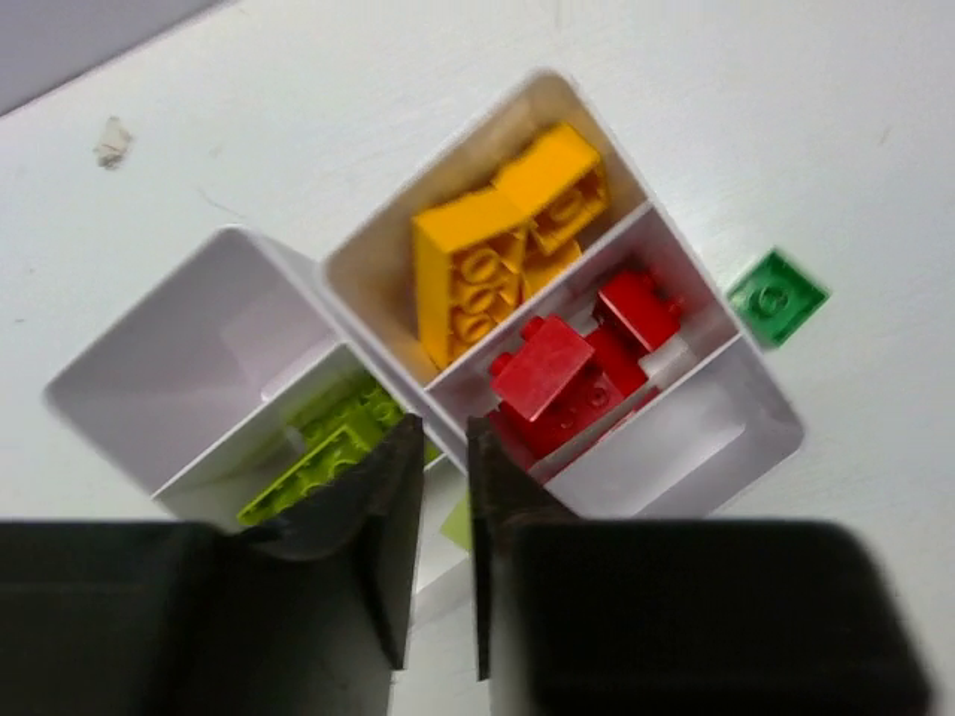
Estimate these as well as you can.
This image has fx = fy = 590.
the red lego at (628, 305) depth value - 22.5 centimetres.
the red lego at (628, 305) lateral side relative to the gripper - Right.
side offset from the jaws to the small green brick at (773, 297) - 14.4 centimetres right.
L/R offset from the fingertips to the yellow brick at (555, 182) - 3.4 centimetres right.
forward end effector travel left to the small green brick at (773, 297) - 11.0 centimetres.
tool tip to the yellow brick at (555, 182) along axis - 8.4 centimetres.
